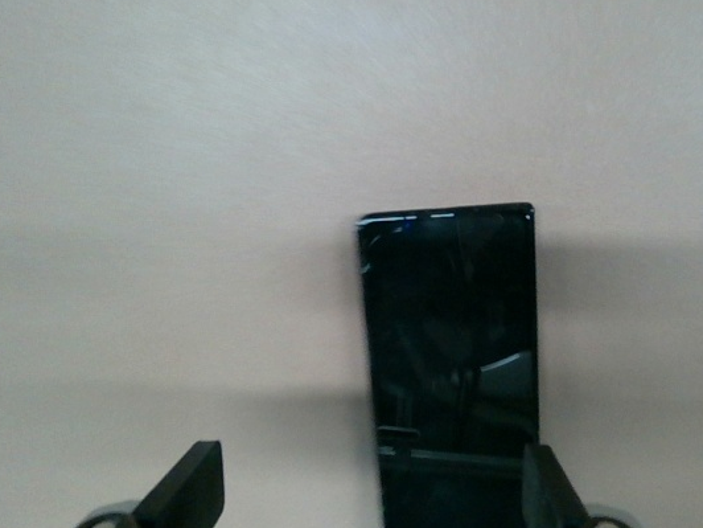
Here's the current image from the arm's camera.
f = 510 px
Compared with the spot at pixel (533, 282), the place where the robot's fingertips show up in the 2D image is lower.
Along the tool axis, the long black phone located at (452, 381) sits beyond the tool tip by 0.05 m.
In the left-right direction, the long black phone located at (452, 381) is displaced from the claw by 0.03 m to the right.
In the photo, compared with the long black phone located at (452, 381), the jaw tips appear lower.
